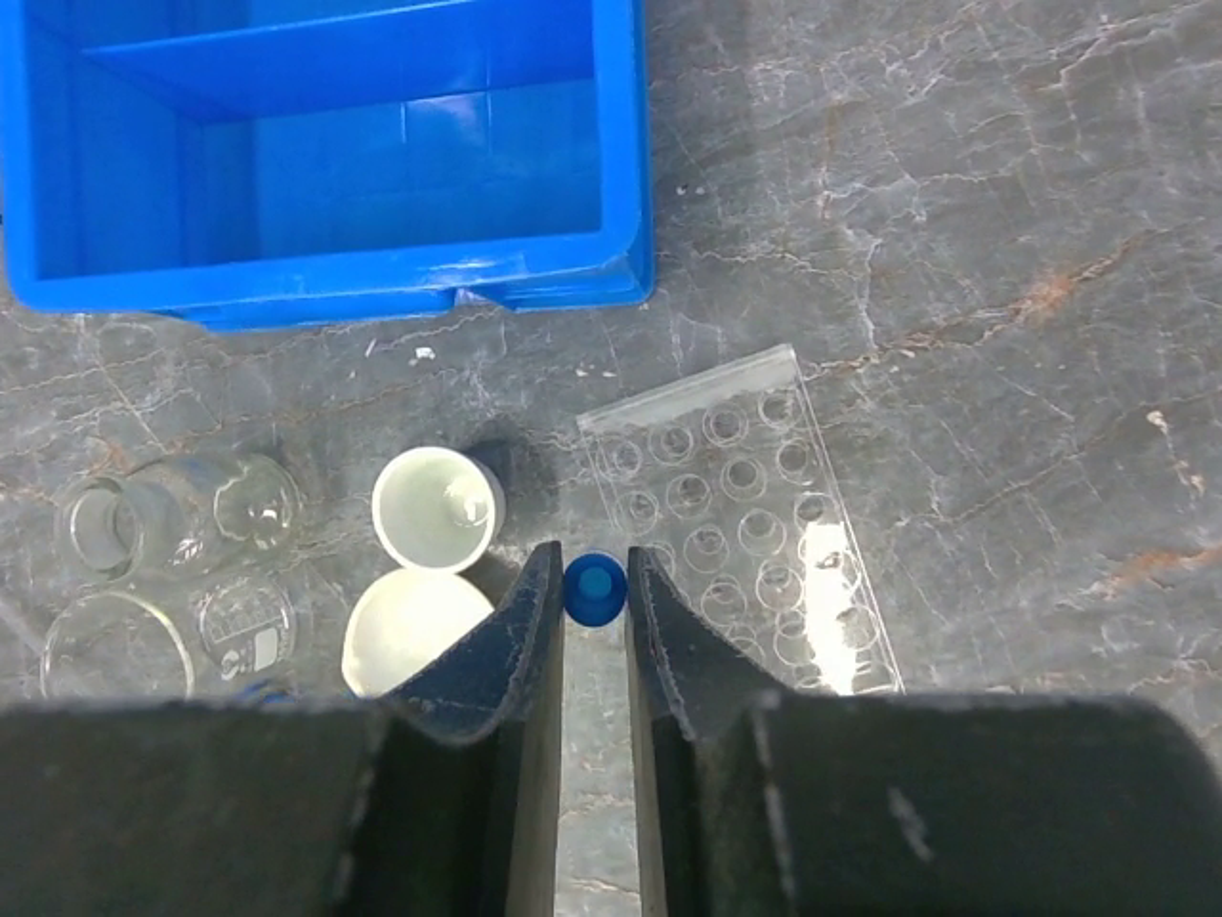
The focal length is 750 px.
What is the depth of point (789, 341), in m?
0.274
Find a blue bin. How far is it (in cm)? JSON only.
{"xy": [226, 163], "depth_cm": 30.0}
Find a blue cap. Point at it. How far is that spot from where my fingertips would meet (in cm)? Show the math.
Where the fingertips would meet: pixel (597, 564), depth ≈ 14.9 cm
Blue cap: pixel (596, 583), depth ≈ 13.6 cm
Forward = object depth - fingertip depth = 13.6 - 14.9 = -1.3 cm
Right of the fingertips ≈ 0.0 cm
Down from the fingertips ≈ 0.2 cm
Straight-line distance = sqrt(forward^2 + right^2 + down^2) = sqrt((-1.3)^2 + 0.0^2 + 0.2^2) = 1.3 cm
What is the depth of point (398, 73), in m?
0.270
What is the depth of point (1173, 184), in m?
0.252
